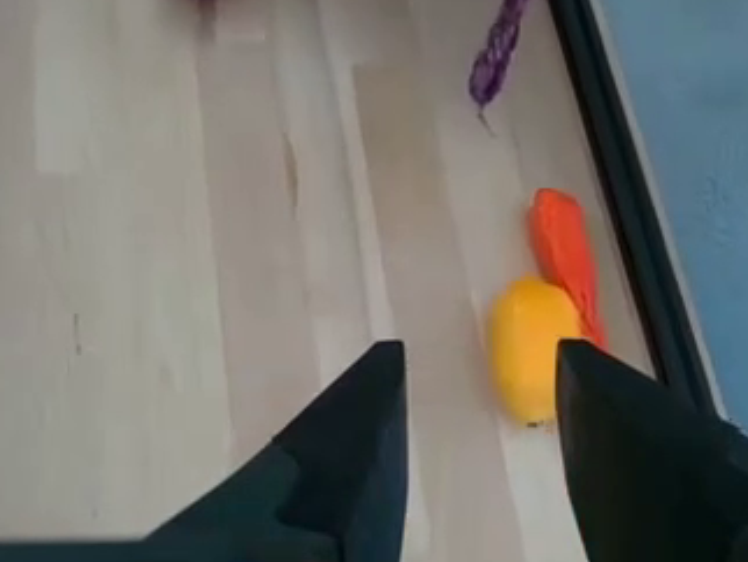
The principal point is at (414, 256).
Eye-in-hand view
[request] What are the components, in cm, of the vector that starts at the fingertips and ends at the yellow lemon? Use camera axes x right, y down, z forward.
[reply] [5.5, 1.5, 28.7]
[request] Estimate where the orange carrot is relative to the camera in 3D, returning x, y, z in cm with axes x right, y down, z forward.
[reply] [8.3, -1.9, 43.1]
